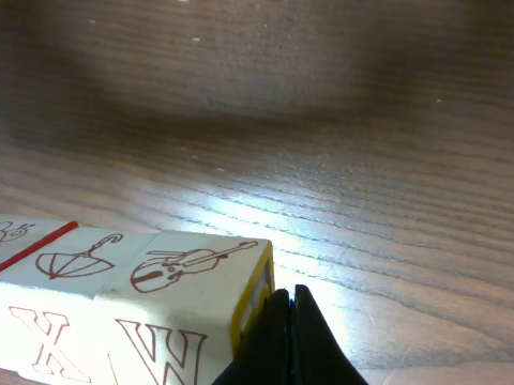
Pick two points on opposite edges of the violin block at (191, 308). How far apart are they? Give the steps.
True size ≈ 3.7 cm
Opposite edges: (97, 308), (259, 308)
Size in pixels = 259 - 97 = 162 px
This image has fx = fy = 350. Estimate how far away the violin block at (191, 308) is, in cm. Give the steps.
Depth = focal length × true size / size in pixels = 350 × 3.7 / 162 = 8.0 cm
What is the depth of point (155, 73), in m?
0.158
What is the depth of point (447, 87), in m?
0.141
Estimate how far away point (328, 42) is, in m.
0.145
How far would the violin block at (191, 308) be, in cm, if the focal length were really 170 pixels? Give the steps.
Depth = focal length × true size / size in pixels = 170 × 3.7 / 162 = 3.9 cm
